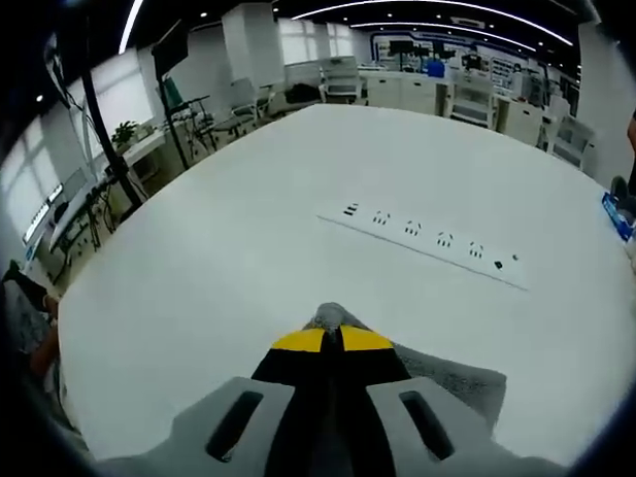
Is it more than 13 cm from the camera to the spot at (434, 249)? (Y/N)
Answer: Y
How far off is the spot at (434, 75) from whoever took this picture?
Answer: Around 196.5 cm.
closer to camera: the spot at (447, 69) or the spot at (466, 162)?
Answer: Going with the spot at (466, 162).
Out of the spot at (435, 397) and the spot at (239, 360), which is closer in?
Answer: The spot at (435, 397) sits closer.
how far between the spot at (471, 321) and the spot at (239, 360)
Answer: It comes to 21.8 cm.
